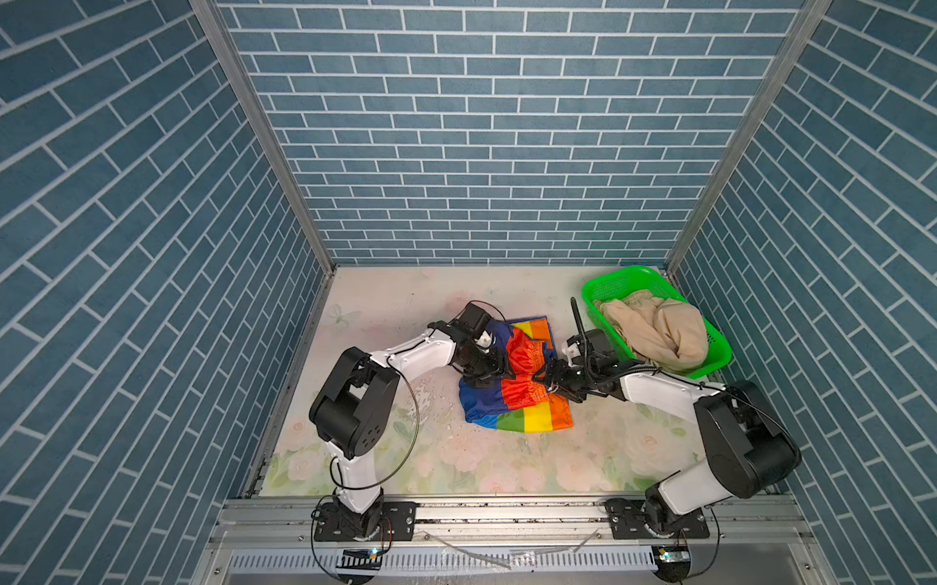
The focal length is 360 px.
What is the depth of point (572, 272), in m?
1.241
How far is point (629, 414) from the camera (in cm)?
91.3
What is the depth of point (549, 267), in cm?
127.2
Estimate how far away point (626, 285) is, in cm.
112.5
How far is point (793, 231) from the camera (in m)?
0.788
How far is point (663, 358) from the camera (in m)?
0.906
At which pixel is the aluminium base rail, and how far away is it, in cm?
(791, 522), 76.9 cm
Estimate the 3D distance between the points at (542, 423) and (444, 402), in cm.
25.4
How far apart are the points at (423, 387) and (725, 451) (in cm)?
68.6
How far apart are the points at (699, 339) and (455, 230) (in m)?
0.769
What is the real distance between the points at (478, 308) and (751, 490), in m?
0.530
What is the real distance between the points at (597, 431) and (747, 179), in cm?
75.3
